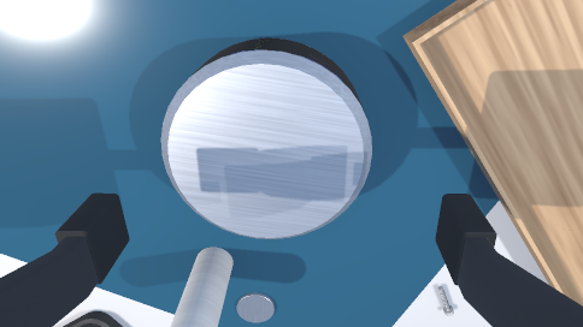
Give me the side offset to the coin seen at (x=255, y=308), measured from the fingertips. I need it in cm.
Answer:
2.3 centimeters left.
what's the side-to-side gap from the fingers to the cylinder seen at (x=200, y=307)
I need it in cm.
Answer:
4.1 centimeters left.
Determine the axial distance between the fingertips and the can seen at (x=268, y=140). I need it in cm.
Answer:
3.2 centimeters.
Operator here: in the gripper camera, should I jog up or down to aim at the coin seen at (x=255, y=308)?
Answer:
Down.
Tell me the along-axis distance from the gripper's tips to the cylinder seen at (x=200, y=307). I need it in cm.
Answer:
2.5 centimeters.
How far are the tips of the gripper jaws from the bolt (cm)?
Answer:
15.6 centimeters.
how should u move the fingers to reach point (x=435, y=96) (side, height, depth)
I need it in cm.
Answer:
6.8 centimeters right, then 1.7 centimeters up, then 6.8 centimeters forward.
